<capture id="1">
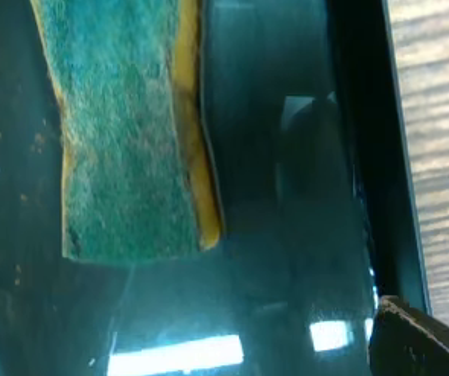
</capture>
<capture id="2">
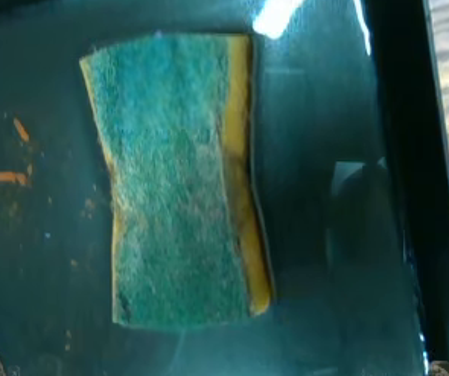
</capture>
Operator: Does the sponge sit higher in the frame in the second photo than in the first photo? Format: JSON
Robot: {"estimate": "no"}
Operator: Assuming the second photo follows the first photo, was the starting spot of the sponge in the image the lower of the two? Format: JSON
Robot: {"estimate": "no"}
